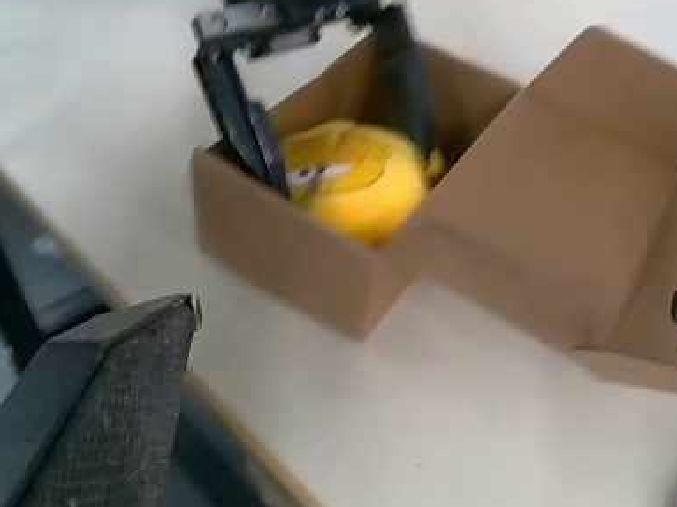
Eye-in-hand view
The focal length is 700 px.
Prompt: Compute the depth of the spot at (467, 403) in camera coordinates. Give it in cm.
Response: 28.1

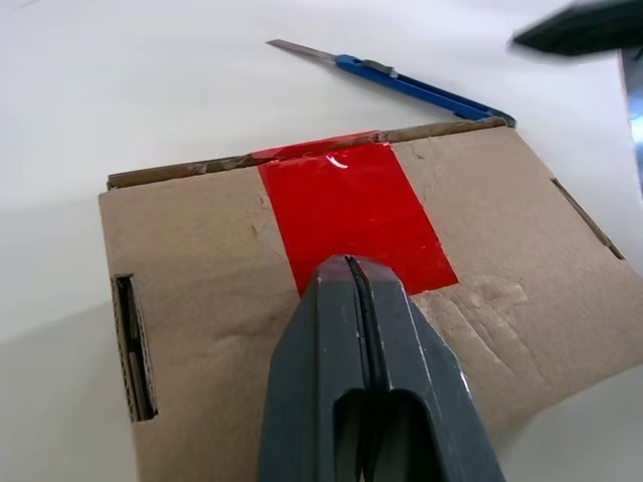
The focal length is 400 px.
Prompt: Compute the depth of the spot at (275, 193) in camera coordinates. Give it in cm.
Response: 11.8

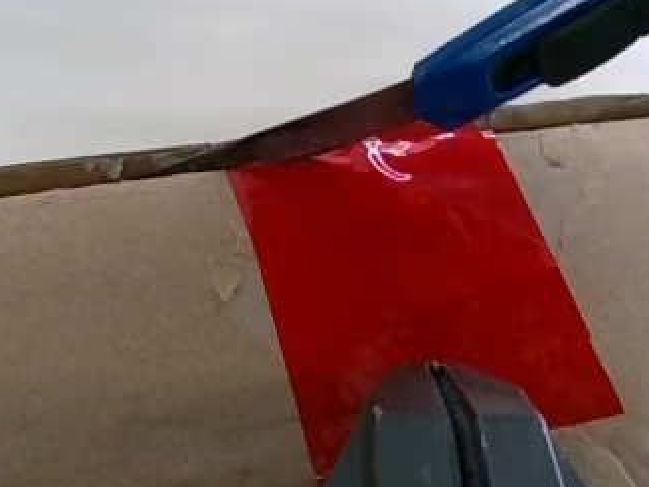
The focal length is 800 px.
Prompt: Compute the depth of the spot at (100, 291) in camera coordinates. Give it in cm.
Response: 10.9

